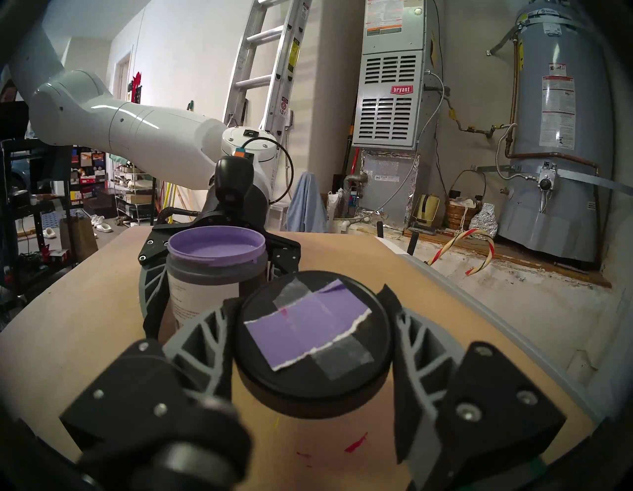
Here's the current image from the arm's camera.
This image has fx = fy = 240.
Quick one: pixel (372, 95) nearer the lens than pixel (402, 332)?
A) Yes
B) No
B
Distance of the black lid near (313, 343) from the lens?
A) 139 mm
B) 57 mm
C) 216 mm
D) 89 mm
D
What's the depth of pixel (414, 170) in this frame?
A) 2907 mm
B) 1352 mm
B
